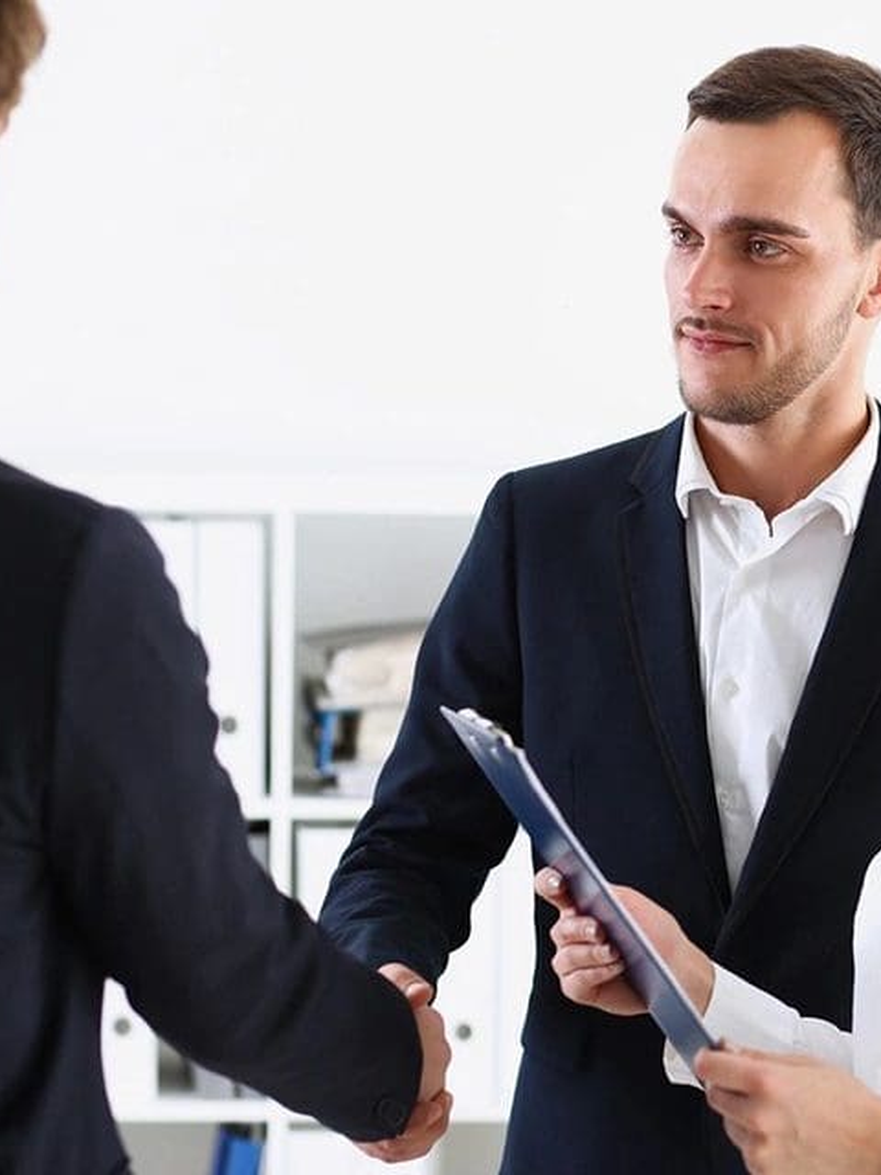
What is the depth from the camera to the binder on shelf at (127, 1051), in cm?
300.4
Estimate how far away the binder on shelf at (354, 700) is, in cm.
308.4
